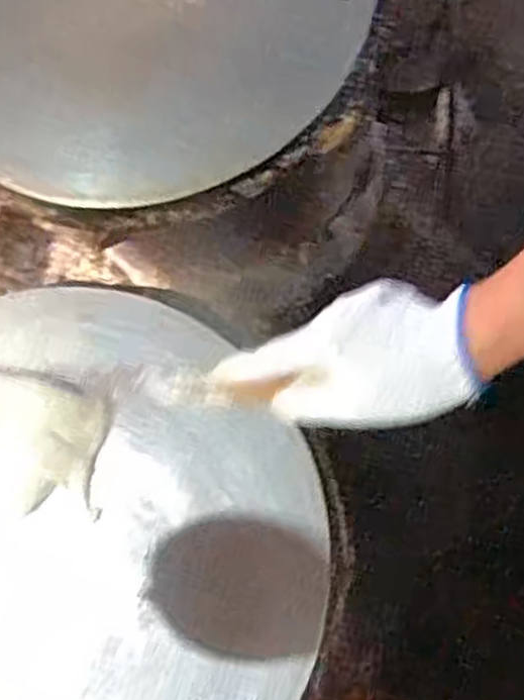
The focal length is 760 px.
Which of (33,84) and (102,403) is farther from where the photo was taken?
(33,84)

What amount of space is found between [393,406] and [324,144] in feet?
0.78

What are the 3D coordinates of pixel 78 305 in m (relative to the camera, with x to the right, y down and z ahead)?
(-0.130, -0.031, 0.557)

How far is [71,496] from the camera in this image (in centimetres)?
52.2

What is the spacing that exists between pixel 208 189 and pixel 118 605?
11.81 inches

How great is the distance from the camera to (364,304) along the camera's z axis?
0.48 meters

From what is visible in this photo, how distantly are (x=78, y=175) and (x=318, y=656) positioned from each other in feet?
1.29

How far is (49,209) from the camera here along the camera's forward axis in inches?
23.61

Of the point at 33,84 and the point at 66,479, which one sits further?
the point at 33,84

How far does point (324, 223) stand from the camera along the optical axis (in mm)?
823

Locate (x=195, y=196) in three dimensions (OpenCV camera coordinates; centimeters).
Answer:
(-4.8, -11.3, 57.6)

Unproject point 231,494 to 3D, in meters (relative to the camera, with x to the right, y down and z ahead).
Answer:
(-0.020, 0.099, 0.518)

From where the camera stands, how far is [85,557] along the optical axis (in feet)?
1.69

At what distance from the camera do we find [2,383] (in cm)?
52.7

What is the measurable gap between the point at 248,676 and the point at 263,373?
0.643 feet

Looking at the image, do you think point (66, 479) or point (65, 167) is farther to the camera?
point (65, 167)

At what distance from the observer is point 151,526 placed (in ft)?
1.70

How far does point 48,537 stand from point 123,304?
0.17m

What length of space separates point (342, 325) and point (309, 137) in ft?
0.59

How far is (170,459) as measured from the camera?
1.725 ft

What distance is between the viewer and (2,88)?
622mm
